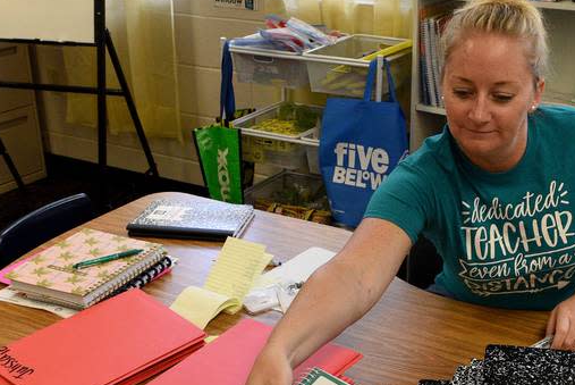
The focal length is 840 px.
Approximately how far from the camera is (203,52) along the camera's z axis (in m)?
3.97

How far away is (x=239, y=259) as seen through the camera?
70.8 inches

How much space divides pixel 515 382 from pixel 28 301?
104 centimetres

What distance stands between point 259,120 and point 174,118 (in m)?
0.78

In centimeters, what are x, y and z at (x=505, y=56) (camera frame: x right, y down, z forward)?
(38, -24, 146)

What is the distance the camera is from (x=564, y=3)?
2.66 metres

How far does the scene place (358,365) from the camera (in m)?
1.43

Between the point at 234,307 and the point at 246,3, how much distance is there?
2340 millimetres

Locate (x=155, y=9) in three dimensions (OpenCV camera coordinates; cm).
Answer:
(-57, -80, 387)

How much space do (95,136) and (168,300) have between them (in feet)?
9.51

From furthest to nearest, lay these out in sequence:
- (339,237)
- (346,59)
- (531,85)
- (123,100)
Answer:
1. (123,100)
2. (346,59)
3. (339,237)
4. (531,85)

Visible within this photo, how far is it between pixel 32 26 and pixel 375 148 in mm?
1444

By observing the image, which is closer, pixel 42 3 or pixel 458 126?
pixel 458 126

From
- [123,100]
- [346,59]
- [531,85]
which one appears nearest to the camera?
[531,85]

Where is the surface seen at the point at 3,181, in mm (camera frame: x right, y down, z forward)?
(-1411, -47, 4422)

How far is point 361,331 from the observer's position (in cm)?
154

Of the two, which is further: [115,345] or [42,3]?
[42,3]

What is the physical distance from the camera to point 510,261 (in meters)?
1.58

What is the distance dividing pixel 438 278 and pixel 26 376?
87 cm

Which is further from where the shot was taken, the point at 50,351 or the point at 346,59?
the point at 346,59

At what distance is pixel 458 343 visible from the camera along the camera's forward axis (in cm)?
148

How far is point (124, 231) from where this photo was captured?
2026mm

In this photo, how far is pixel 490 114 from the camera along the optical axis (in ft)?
4.80
